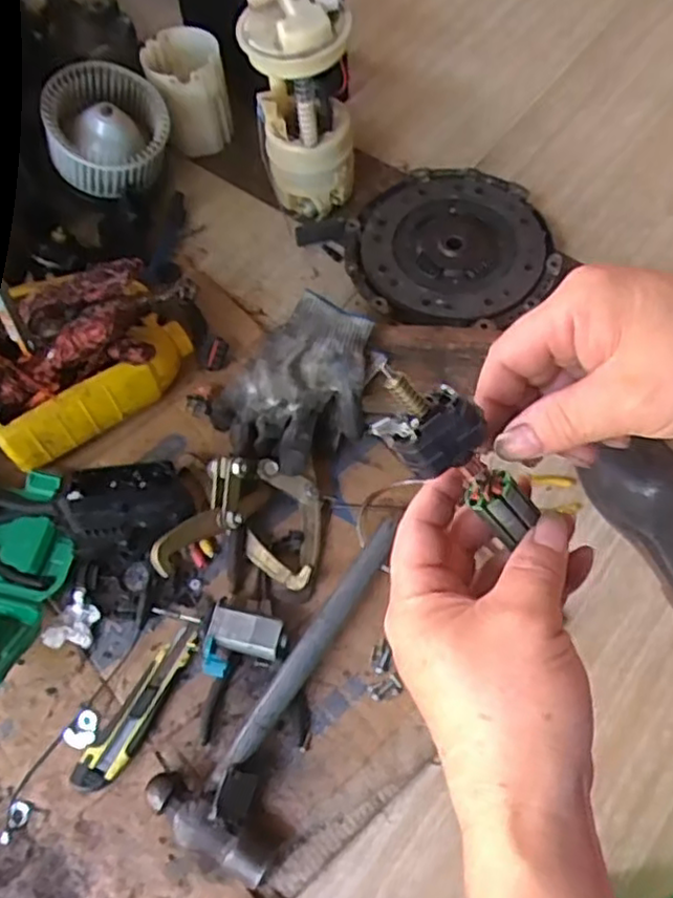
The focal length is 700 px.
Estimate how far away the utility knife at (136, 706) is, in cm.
64.5
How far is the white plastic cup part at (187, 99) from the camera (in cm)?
94.9
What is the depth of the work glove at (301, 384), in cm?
73.5
